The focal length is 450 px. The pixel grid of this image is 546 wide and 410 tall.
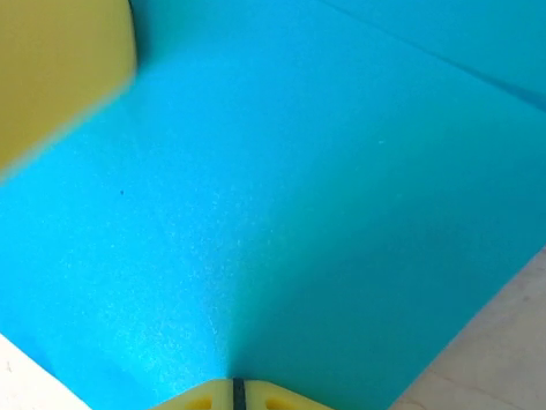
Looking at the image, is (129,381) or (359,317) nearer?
(359,317)

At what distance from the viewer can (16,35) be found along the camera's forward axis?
0.171 ft

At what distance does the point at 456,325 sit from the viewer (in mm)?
67

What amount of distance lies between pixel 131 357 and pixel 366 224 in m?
0.062

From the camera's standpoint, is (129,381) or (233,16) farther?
(129,381)

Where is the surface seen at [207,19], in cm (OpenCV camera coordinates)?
(-1.0, -2.8, 6.9)

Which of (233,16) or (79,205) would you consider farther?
(79,205)

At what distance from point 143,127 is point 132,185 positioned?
11mm

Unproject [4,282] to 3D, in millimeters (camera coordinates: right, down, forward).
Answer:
(-69, 20, 110)

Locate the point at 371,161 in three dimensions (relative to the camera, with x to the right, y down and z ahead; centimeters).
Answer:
(1.4, -0.6, 6.5)

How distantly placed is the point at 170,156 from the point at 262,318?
0.108 feet

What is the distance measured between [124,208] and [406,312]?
0.054 m

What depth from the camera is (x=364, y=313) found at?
0.073 m

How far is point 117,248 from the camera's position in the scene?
89mm

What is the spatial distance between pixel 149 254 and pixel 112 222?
0.010m

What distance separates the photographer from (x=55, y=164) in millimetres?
90

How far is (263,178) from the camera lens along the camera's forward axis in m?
0.072

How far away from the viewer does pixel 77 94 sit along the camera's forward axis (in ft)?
0.206

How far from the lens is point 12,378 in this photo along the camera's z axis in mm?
129

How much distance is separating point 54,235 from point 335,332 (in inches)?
2.48

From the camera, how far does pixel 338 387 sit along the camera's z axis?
0.079 metres
